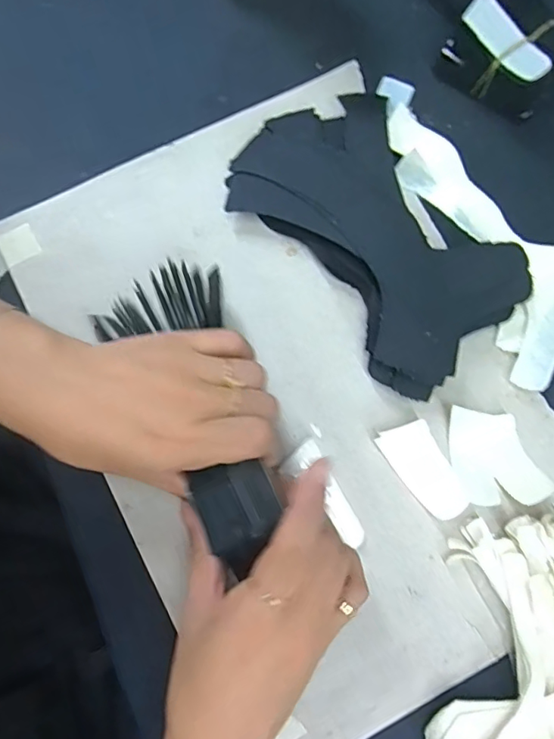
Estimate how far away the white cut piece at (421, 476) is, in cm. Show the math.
Opposite edges: (397, 427), (450, 519)
Physical size ~ 6.5 cm
Size in pixels = sqrt((450 - 397)**2 + (519 - 427)**2) = 106 px
Focal length ~ 520 px
Depth = focal length * physical size / size in pixels = 520 * 6.5 / 106 = 31.9 cm
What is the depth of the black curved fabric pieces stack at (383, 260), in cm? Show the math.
Opposite edges: (247, 144), (455, 366)
Physical size ~ 20.0 cm
Size in pixels = sqrt((455 - 247)**2 + (366 - 144)**2) = 304 px
Depth = focal length * physical size / size in pixels = 520 * 20.0 / 304 = 34.2 cm
